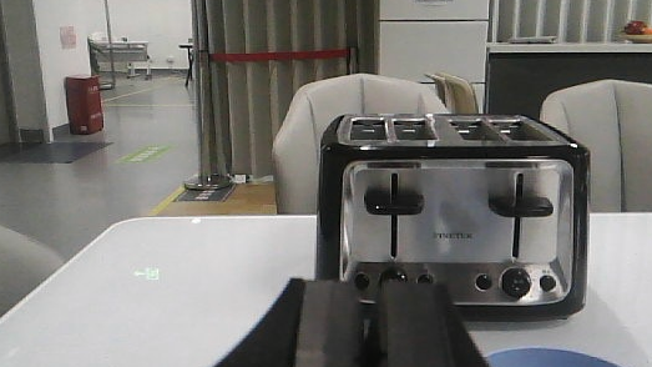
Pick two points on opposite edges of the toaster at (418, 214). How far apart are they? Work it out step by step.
Real size ~ 24.8 cm
Edges: (318, 212), (586, 219)
Apparent size = sqrt((586 - 318)**2 + (219 - 212)**2) = 268 px
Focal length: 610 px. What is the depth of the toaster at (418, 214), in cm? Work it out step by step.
Distance = focal length * real size / apparent size = 610 * 24.8 / 268 = 56.4 cm
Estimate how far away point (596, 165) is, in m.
1.348
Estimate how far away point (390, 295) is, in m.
0.108
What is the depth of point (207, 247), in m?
0.803
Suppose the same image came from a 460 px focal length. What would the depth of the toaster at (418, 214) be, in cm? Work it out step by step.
Distance = focal length * real size / apparent size = 460 * 24.8 / 268 = 42.6 cm
